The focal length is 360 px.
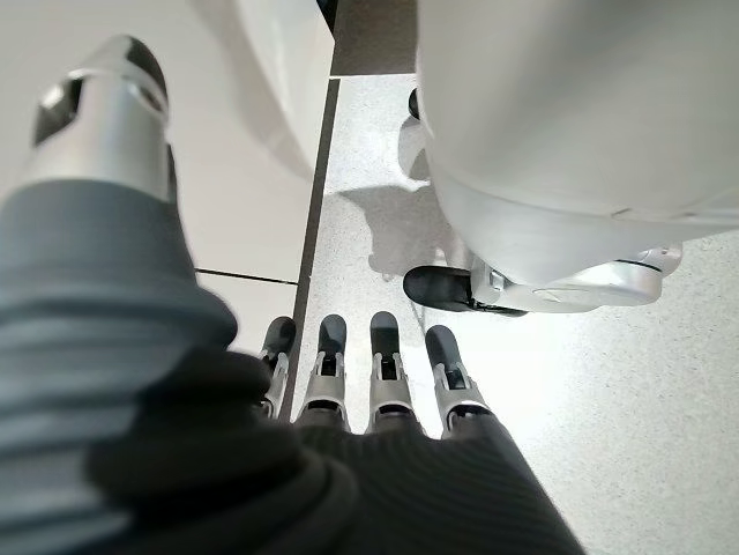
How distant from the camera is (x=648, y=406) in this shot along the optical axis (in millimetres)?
475

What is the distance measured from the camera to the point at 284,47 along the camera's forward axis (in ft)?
1.50

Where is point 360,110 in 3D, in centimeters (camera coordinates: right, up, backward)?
(3.0, 26.1, -64.5)

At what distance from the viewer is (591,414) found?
487 millimetres

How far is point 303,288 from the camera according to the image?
2.012ft

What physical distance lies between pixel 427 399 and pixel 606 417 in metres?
0.23

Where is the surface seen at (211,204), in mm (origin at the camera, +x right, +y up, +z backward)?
(-131, 52, -358)

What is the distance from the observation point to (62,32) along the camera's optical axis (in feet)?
0.72

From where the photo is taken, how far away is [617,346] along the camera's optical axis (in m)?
0.49

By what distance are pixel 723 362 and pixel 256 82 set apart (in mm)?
671

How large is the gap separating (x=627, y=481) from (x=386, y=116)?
2.046ft

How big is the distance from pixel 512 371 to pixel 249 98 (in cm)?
49.2

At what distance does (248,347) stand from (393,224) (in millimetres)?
299

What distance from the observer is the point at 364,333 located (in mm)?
586

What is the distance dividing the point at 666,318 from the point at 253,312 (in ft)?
1.78

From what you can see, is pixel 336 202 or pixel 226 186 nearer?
pixel 226 186

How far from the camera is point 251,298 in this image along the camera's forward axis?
0.45 metres

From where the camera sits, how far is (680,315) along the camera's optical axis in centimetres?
48.5

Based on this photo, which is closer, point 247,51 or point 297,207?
point 247,51

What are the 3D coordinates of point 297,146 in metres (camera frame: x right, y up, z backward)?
(-0.066, 0.157, -0.513)

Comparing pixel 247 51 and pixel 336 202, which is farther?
pixel 336 202
